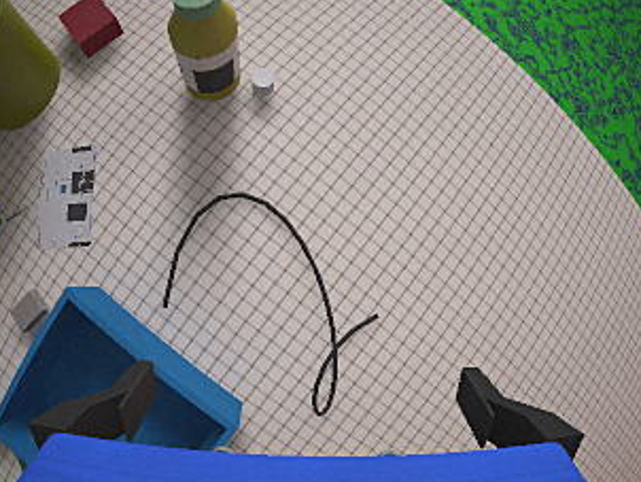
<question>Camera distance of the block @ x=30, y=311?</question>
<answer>26.5 centimeters</answer>
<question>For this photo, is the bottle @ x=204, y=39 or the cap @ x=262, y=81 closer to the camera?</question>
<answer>the bottle</answer>
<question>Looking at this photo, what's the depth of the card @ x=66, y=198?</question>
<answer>29.2 centimeters</answer>
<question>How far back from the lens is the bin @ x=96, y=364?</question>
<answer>27.8 centimeters</answer>
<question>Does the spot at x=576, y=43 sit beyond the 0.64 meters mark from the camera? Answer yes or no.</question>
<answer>yes</answer>
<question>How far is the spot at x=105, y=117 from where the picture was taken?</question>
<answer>30.5 centimeters</answer>
